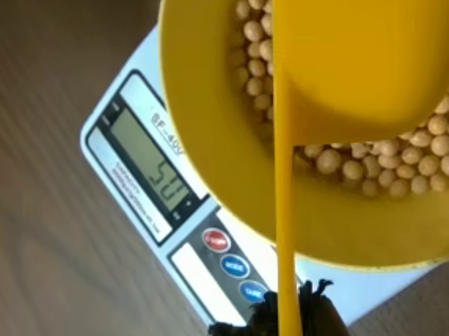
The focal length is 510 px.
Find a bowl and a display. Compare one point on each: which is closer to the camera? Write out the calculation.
Bowl: at (358, 233), depth ≈ 15.1 cm
Display: at (160, 173), depth ≈ 23.7 cm
Depths: 15.1 < 23.7
Closer: bowl
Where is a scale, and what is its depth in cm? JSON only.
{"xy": [215, 256], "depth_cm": 23.1}
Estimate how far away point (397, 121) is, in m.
0.103
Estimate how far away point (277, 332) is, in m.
0.084
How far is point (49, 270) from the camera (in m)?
0.301
